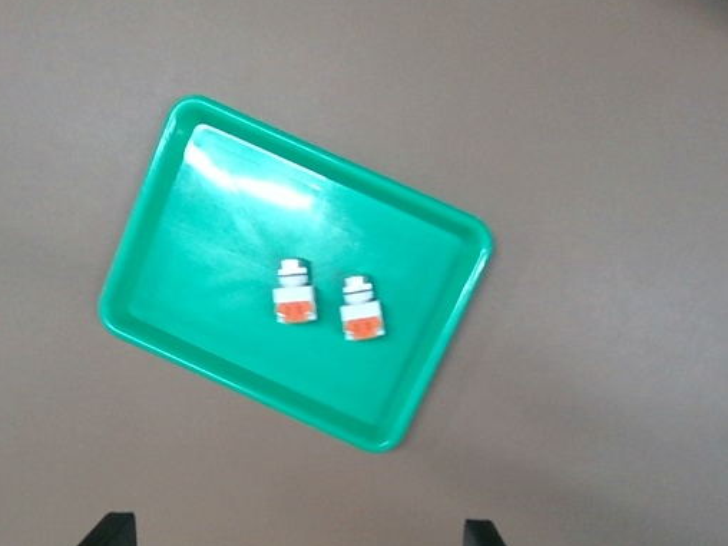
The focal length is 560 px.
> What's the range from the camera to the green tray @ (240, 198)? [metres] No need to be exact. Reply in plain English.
The range from the camera to the green tray @ (240, 198) is 0.56 m.
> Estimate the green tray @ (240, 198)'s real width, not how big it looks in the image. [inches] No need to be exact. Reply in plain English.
Measured across, the green tray @ (240, 198) comes to 13 in.
